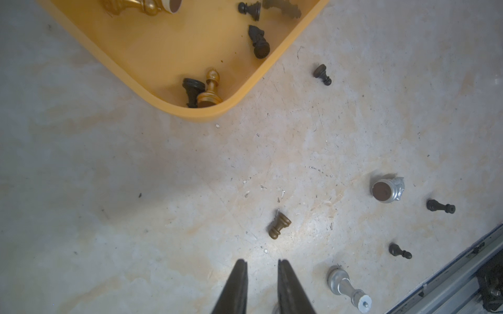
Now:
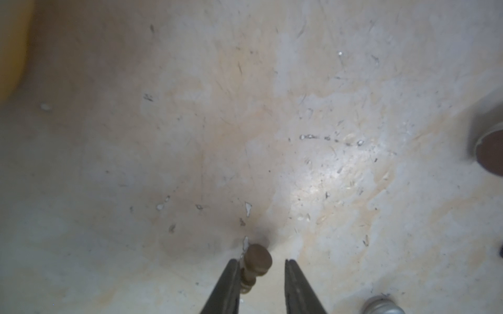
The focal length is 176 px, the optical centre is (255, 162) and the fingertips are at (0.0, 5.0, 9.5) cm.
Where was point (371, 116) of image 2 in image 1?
[335, 166]
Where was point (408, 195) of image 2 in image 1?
[349, 206]
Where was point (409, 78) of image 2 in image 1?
[348, 156]
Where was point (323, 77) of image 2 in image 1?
[320, 147]
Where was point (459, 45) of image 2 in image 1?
[363, 150]
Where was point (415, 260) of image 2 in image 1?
[352, 244]
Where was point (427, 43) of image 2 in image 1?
[353, 146]
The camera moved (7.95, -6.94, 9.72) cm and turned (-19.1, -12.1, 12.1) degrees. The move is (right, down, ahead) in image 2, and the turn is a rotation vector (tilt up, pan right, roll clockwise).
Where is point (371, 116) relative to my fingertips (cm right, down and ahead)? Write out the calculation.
In image 1: (335, 166)
Lens distortion: small
Corrected for the turn = (335, 166) rotated by (19.1, 12.1, -12.1) degrees = (386, 76)
Disparity in y = 76 − 116 = -40 px
Pixels from centre = 76 − 162 = -86 px
Depth = (focal length × move down − pixels from centre × move ahead) ÷ disparity = (176 × (-6.94) − (-86) × 9.72) ÷ (-40) = (-1221.44 − (-835.92)) ÷ (-40) = -385.52 ÷ (-40) = 9.6 cm
Right of the camera = (x − centre x) × depth ÷ focal length = (371 − 255) × 9.6 ÷ 176 = 6.3 cm
Down from the camera = (y − centre y) × depth ÷ focal length = (116 − 162) × 9.6 ÷ 176 = -2.5 cm
From the fingertips = (right, down, depth) − fingertips = (6.3, -2.5, 9.6) − (0.0, 5.0, 9.5) = (6.3, -7.5, 0.1) cm
Is that point where the fingertips would close? no
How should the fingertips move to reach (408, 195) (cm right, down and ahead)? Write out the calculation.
In image 1: (349, 206)
Lens distortion: small
Corrected for the turn = (349, 206) rotated by (19.1, 12.1, -12.1) degrees = (405, 121)
Disparity in y = 121 − 195 = -74 px
Pixels from centre = 121 − 162 = -41 px
Depth = (focal length × move down − pixels from centre × move ahead) ÷ disparity = (176 × (-6.94) − (-41) × 9.72) ÷ (-74) = (-1221.44 − (-398.52)) ÷ (-74) = -822.92 ÷ (-74) = 11.1 cm
Right of the camera ≈ 9.7 cm
Down from the camera ≈ 1.9 cm
From the fingertips = (right, down, depth) − fingertips = (9.7, 1.9, 11.1) − (0.0, 5.0, 9.5) = (9.7, -3.1, 1.6) cm
Is that point where the fingertips would close? no
